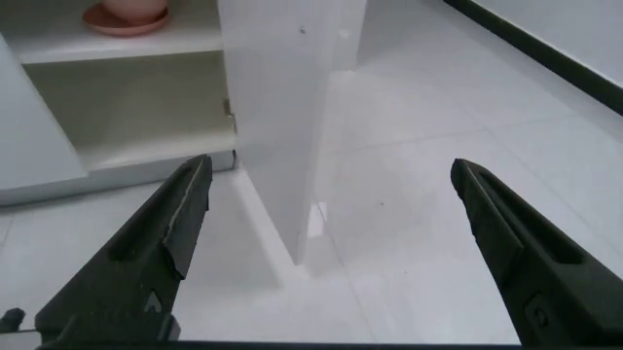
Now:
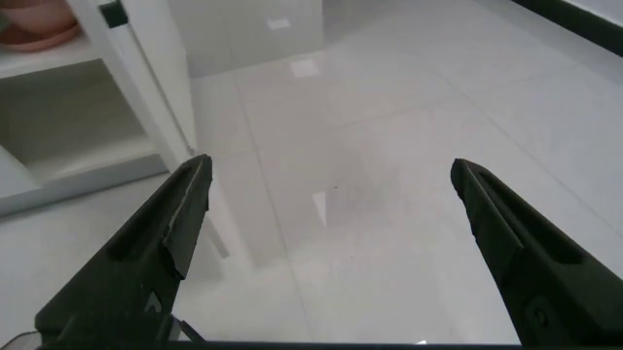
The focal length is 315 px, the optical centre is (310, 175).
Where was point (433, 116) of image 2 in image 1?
[463, 145]
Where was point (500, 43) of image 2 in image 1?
[512, 87]
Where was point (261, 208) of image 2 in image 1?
[312, 218]
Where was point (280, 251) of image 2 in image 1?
[337, 261]
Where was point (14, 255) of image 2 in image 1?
[41, 247]
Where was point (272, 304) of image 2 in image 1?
[335, 314]
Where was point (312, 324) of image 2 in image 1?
[377, 335]
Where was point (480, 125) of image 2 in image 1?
[505, 159]
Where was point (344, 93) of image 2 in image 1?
[379, 115]
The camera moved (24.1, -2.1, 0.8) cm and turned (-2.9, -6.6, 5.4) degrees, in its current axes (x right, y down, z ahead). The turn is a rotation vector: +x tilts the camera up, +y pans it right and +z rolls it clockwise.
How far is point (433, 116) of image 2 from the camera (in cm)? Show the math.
Same point in image 1: (463, 145)
Lens distortion: small
With the camera's turn undone = (463, 145) rotated by (2.9, 6.6, -5.4) degrees = (507, 109)
Parallax in x = 507 − 433 = 74 px
Pixels from centre = 507 − 310 = 197 px
Depth = (focal length × move right − pixels from centre × move ahead) ÷ parallax = (315 × 24.1 − 197 × 0.8) ÷ 74 = (7591.5 − 157.6) ÷ 74 = 7433.9 ÷ 74 = 100.5 cm
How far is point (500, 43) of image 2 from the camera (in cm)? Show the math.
Same point in image 1: (512, 87)
Lens distortion: small
With the camera's turn undone = (512, 87) rotated by (2.9, 6.6, -5.4) degrees = (561, 39)
Parallax in x = 561 − 500 = 61 px
Pixels from centre = 561 − 310 = 251 px
Depth = (focal length × move right − pixels from centre × move ahead) ÷ parallax = (315 × 24.1 − 251 × 0.8) ÷ 61 = (7591.5 − 200.8) ÷ 61 = 7390.7 ÷ 61 = 121.2 cm
